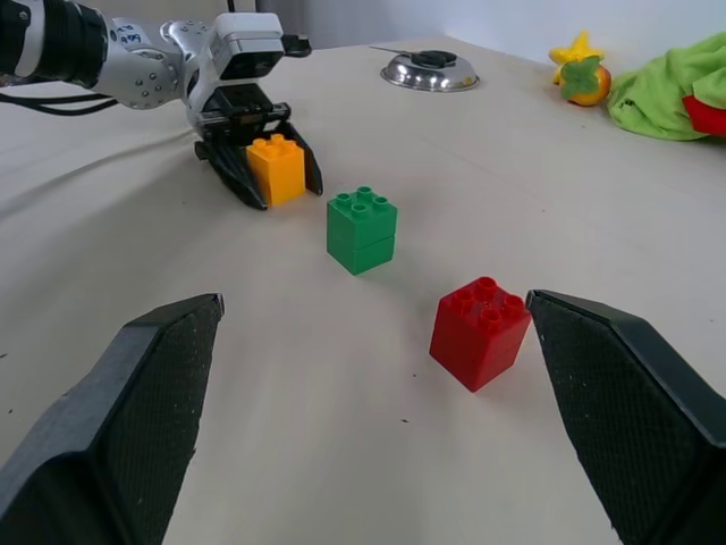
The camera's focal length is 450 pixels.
Input: Which is farther from the spot the photo was taken from, point (488, 85) or point (296, 241)?
Output: Point (488, 85).
Input: Point (431, 282) and point (33, 158): which is further from the camera?
Output: Point (33, 158).
Input: between point (470, 508) and point (355, 259) which is further from camera
Output: Point (355, 259).
Input: How far from the camera would you say point (447, 463) is?
Output: 19.0 centimetres.
Input: Point (447, 463) from point (431, 282), distance?
Output: 12.2 centimetres.
Input: What's the as-the-crow-flies distance from point (488, 85) to point (470, 508)?
Output: 59.9 centimetres.
